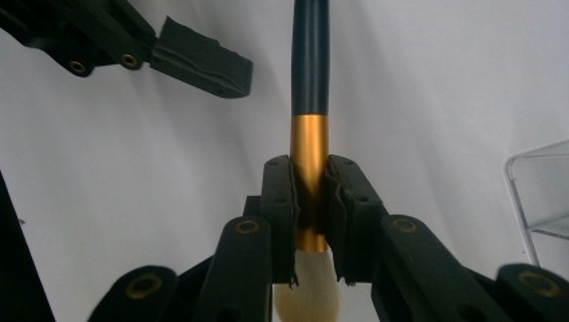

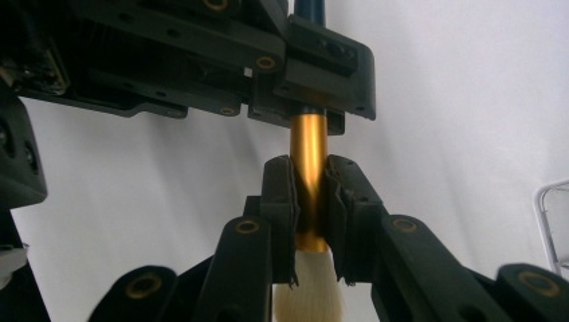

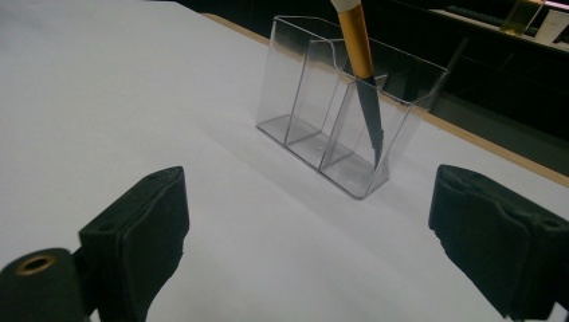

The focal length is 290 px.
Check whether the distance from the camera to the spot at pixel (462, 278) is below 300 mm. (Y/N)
Y
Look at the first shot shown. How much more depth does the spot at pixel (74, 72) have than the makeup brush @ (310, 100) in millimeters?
32 mm
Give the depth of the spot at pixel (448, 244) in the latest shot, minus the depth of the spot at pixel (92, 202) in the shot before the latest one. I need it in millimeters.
-69 mm
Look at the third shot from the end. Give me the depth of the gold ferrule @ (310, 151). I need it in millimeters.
87 mm
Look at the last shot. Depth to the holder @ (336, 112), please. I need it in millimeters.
216 mm
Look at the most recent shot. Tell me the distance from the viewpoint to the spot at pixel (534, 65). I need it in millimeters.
1370 mm
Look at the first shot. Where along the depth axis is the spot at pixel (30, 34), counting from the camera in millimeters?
103 mm
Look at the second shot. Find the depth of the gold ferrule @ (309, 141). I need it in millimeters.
88 mm
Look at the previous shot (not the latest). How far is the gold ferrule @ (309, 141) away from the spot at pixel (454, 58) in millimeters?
129 mm
